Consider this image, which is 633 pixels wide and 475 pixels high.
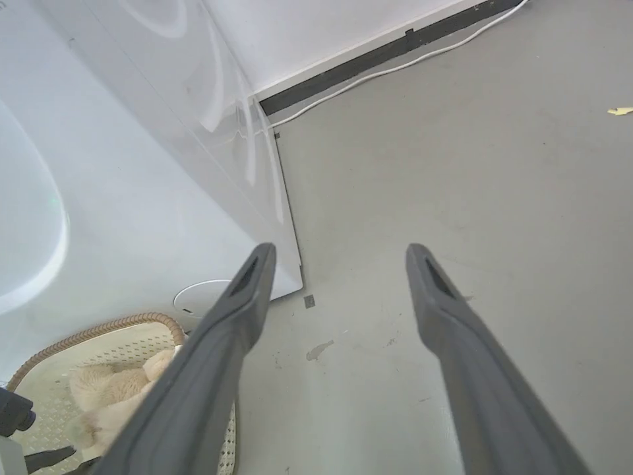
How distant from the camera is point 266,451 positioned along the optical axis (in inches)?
17.08

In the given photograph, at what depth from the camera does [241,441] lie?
1.481ft

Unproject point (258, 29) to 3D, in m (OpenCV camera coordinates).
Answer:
(-0.127, -0.449, 0.692)

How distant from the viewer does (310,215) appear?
626 mm

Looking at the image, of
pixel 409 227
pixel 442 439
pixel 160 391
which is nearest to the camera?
pixel 160 391

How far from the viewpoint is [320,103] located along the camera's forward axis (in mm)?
807

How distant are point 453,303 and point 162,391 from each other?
7.1 centimetres

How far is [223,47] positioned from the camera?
654 millimetres

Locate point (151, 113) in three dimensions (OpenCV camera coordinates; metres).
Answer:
(-0.133, -0.100, 0.263)

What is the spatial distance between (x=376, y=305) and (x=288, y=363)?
159 mm

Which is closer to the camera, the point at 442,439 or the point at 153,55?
the point at 153,55

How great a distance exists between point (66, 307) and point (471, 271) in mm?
541

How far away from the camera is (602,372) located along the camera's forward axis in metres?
0.347

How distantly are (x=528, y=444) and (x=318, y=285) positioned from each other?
19.35 inches

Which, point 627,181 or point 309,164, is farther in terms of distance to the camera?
point 309,164

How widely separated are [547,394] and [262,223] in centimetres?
40.3

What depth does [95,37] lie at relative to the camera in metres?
0.223

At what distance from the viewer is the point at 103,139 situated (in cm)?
24.9

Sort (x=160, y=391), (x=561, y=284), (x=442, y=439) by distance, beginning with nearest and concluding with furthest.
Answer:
(x=160, y=391), (x=442, y=439), (x=561, y=284)

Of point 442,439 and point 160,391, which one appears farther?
point 442,439

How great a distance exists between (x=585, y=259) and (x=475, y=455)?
0.488 metres

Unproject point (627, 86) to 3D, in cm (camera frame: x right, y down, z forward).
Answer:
(55.2, -26.8, 52.4)

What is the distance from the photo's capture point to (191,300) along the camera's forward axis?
45.7 cm
